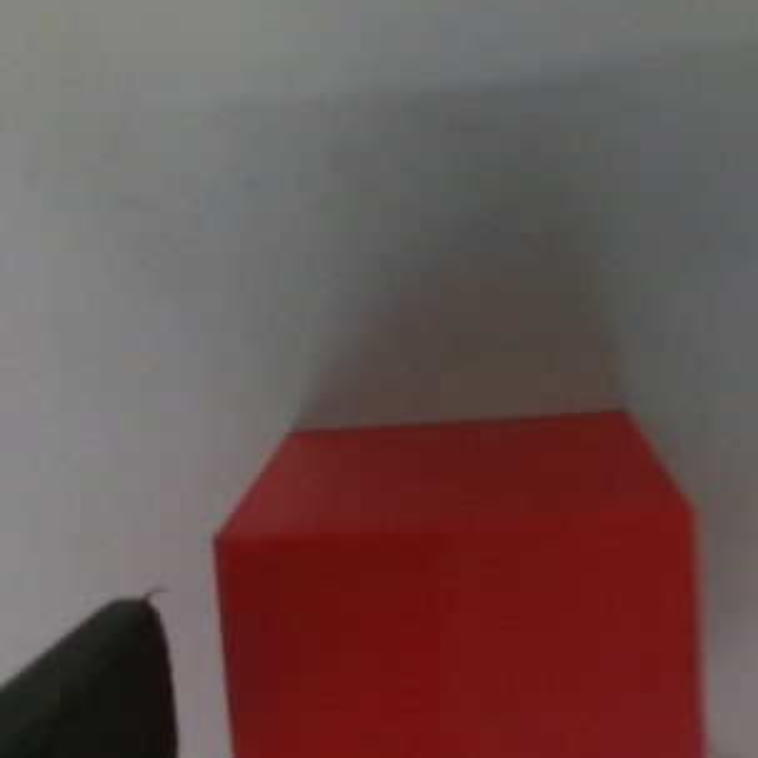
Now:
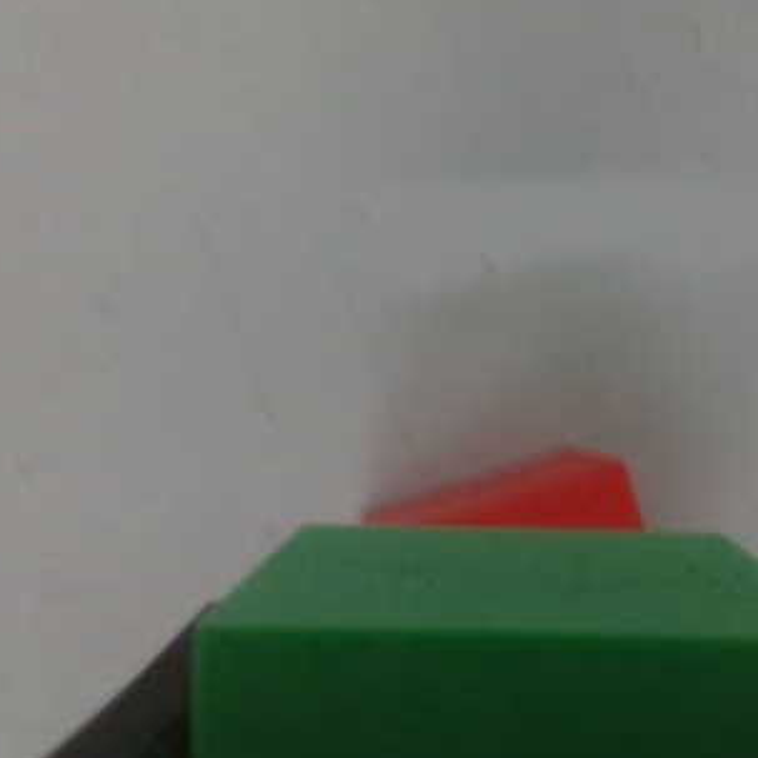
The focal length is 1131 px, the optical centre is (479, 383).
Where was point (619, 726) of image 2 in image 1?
moved
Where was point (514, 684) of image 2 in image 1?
moved
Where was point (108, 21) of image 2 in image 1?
out of view
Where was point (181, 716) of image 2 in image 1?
on the gripper
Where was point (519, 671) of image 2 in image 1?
moved
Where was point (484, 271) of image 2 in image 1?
out of view
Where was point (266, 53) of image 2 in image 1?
out of view
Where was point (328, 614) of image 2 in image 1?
on the gripper
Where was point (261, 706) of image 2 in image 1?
on the gripper
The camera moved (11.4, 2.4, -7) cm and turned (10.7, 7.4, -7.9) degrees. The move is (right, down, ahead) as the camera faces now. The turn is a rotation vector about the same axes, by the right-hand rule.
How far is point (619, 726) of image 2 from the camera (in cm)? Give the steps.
Same point in image 1: it moved, so can't triangulate
Depth by eye ≈ 10.1 cm
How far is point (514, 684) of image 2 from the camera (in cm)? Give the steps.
Same point in image 1: it moved, so can't triangulate
Depth by eye ≈ 10.0 cm
